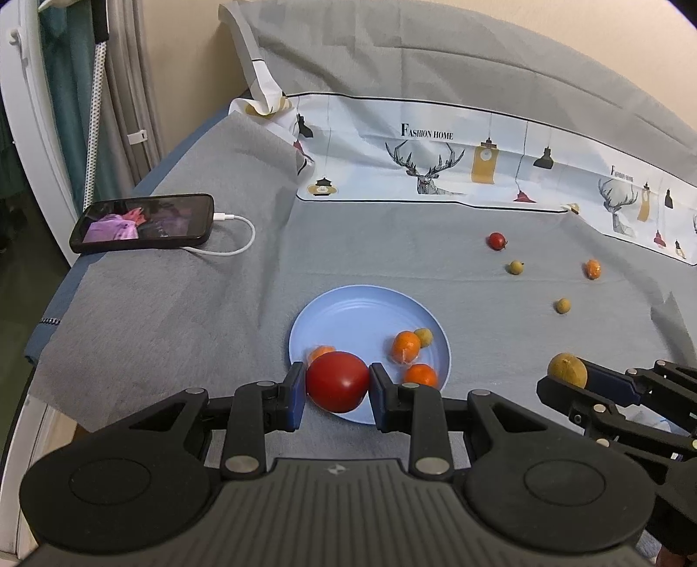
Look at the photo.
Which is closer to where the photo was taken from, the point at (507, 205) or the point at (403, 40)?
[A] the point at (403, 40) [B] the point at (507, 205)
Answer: A
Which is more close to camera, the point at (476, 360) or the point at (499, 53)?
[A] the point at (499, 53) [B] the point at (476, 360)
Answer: B
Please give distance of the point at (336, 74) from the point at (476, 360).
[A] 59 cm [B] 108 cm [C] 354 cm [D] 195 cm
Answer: A
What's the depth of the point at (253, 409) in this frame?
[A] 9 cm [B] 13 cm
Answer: A
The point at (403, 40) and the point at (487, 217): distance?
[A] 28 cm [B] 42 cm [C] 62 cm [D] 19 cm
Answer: B
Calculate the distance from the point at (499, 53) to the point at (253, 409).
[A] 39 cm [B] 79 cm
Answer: B
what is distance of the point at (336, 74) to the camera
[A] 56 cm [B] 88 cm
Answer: A
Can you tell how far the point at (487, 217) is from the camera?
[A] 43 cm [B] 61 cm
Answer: B
